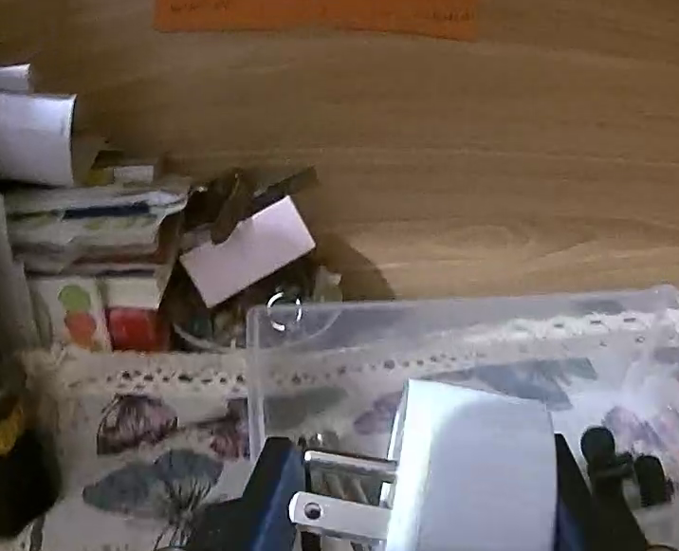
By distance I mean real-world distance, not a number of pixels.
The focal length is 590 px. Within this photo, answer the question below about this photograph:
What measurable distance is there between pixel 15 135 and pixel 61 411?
15.3 centimetres

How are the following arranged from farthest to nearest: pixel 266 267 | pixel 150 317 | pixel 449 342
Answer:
pixel 449 342, pixel 266 267, pixel 150 317

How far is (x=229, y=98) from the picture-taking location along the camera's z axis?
35.7 centimetres

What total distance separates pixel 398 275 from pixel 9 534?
0.320 metres

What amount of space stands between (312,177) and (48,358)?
0.612 ft

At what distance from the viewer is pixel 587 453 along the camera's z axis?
29.0cm

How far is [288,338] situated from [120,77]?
197 mm

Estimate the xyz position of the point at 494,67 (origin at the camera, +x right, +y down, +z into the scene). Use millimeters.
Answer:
(103, -144, 373)

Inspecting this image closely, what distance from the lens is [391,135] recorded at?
1.268 ft

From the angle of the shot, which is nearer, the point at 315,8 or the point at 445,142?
the point at 315,8

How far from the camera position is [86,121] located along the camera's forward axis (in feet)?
1.132

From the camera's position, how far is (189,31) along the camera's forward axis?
33.2 cm

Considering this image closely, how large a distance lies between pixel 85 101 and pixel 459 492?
0.344 m

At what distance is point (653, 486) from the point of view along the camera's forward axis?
0.267 m

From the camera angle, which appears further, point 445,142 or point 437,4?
point 445,142

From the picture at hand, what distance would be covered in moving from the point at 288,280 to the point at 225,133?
0.345 ft

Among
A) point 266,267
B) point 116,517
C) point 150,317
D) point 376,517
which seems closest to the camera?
point 376,517

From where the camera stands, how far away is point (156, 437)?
29.3 cm

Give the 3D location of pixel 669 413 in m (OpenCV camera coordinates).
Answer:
(0.210, 0.088, 0.324)

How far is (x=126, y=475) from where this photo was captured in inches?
10.55

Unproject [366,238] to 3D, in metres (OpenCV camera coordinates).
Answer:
(0.019, -0.027, 0.420)

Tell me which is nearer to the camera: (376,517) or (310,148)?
(376,517)

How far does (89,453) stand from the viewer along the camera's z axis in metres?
0.289
